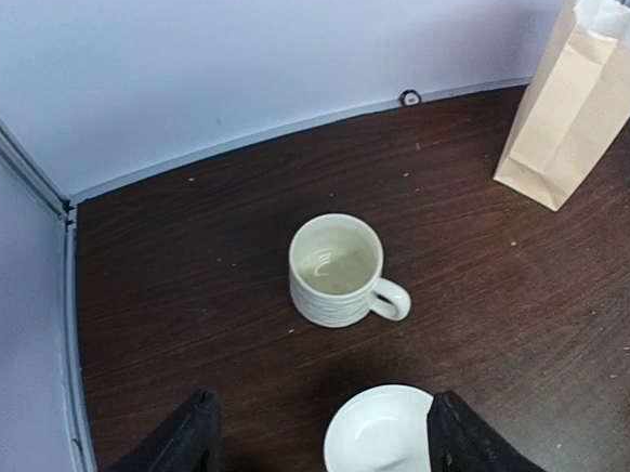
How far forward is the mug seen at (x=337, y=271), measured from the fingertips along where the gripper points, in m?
0.285 m.
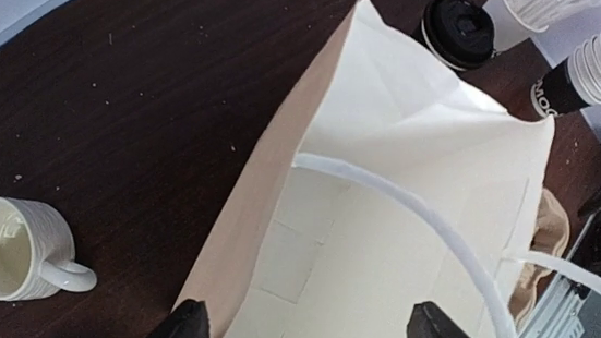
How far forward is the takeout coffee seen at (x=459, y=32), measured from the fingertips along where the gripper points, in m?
0.295 m.
